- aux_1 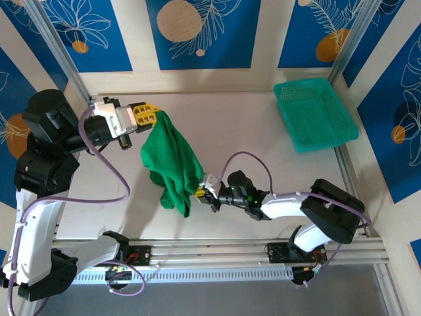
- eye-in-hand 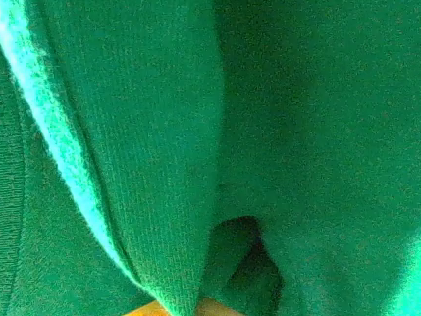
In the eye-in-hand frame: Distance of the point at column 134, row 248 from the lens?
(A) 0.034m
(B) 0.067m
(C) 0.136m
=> B
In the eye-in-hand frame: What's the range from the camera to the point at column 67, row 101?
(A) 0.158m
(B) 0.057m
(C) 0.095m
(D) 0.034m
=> B
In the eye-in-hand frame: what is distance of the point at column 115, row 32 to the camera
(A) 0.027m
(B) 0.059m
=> B
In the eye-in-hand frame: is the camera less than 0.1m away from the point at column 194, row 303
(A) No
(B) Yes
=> B
